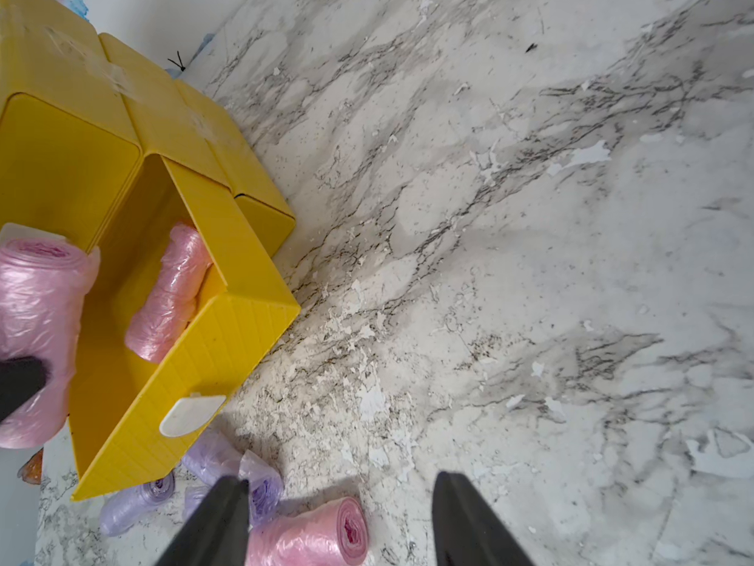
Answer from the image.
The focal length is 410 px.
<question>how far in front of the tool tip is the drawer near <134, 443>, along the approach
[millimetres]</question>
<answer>122 millimetres forward.</answer>
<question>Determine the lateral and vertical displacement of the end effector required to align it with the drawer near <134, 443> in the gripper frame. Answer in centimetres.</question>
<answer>To center the drawer near <134, 443> on the tool axis, the gripper moves 12.6 centimetres to the left and 12.1 centimetres down.</answer>
